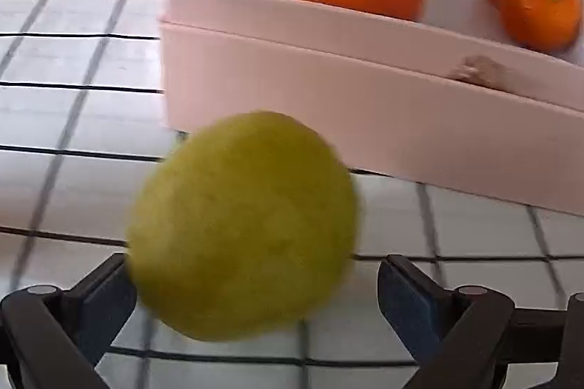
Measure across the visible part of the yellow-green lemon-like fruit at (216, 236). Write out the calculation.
True size ~ 5.6 cm
Endpoints: (127, 267), (355, 188)
Size in the image = sqrt((355 - 127)**2 + (267 - 188)**2) = 241 px
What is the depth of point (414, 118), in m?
0.180
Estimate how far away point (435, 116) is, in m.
0.178
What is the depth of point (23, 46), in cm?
25.1
